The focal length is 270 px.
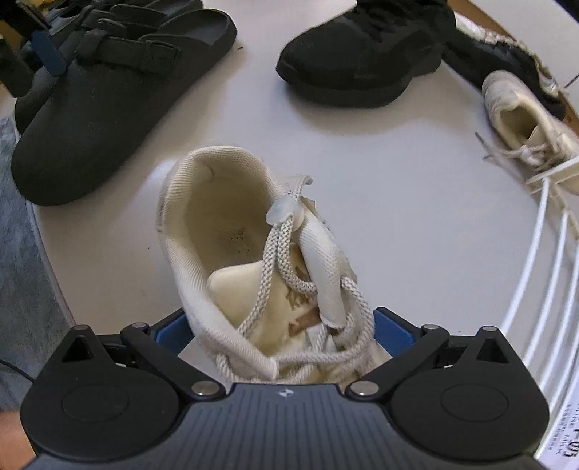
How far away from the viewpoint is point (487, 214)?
250 mm

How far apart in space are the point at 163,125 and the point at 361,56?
199mm

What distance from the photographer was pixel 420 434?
38 mm

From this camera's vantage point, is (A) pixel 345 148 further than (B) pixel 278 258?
Yes

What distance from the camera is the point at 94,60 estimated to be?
0.14 metres

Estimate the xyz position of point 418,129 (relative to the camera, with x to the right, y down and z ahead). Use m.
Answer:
(0.146, -0.120, 0.264)

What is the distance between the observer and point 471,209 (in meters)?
0.25

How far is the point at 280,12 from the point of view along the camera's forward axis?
0.30 meters

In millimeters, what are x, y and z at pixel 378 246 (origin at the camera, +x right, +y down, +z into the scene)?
(75, 9, 220)

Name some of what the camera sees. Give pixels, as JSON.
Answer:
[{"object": "grey rug", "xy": [20, 253]}, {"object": "white lace-up sneaker", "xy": [217, 202]}]

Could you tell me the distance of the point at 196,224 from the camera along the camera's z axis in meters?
0.13

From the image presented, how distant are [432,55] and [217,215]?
13.12 inches

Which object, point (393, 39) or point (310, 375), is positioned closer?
point (310, 375)

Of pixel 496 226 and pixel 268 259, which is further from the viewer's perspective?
pixel 496 226

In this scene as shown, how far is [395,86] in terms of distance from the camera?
0.24 metres

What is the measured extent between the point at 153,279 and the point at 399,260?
20.3 centimetres

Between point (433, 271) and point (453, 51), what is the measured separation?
370 millimetres

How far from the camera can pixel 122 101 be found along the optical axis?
170mm
